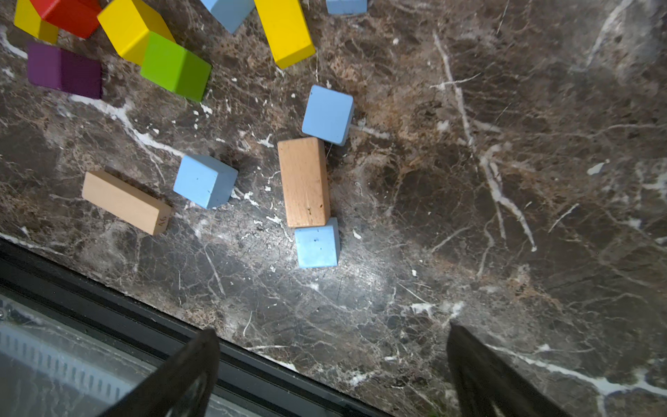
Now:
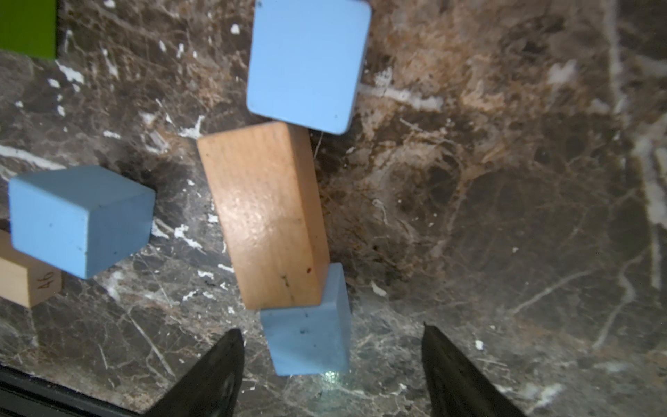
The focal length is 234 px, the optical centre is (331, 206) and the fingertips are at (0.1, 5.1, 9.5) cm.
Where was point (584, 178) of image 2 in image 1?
[459, 175]
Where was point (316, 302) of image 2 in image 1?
[323, 223]
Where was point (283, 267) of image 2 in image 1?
[309, 204]
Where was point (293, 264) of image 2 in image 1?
[314, 202]
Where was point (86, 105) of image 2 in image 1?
[210, 124]
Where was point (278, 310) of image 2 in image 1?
[303, 228]
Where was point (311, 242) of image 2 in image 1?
[323, 192]
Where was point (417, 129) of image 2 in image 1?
[377, 147]
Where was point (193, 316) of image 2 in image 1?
[245, 250]
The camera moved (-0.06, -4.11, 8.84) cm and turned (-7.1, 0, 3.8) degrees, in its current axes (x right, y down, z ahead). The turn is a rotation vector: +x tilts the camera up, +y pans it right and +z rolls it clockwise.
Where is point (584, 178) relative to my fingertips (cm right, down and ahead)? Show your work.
In image 1: (459, 175)
Lens distortion: small
Without the rotation = (459, 175) rotated by (7.1, 0, -3.8) degrees = (459, 136)
Parallax in x = 459 - 584 = -125 px
Pixels from centre = 459 - 331 = 128 px
Depth = (focal length * move right - pixels from centre * move ahead) / parallax = (234 * (-0.06) - 128 * 8.84) / (-125) = (-14.04 - 1131.52) / (-125) = -1145.56 / (-125) = 9.2 cm
Right of the camera = (x - centre x) * depth / focal length = (584 - 331) * 9.2 / 234 = 9.9 cm
Down from the camera = (y - centre y) * depth / focal length = (178 - 206) * 9.2 / 234 = -1.1 cm
Offset = (right, down, depth) - fingertips = (9.9, -1.1, 9.2) - (0.1, 5.1, 9.5) = (9.8, -6.2, -0.3) cm
Would closing now pinch that exact spot? no
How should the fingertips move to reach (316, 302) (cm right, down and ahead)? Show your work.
In image 1: (323, 223)
Lens distortion: small
Without the rotation = (323, 223) rotated by (7.1, 0, -3.8) degrees = (323, 194)
Parallax in y = 194 - 302 = -108 px
Pixels from centre = 194 - 206 = -12 px
Depth = (focal length * move down - pixels from centre * move ahead) / parallax = (234 * (-4.11) - (-12) * 8.84) / (-108) = (-961.74 - (-106.08)) / (-108) = -855.66 / (-108) = 7.9 cm
Right of the camera ~ -0.5 cm
Down from the camera ~ 3.0 cm
Offset = (right, down, depth) - fingertips = (-0.5, 3.0, 7.9) - (0.1, 5.1, 9.5) = (-0.6, -2.1, -1.6) cm
Would closing now pinch that exact spot? no
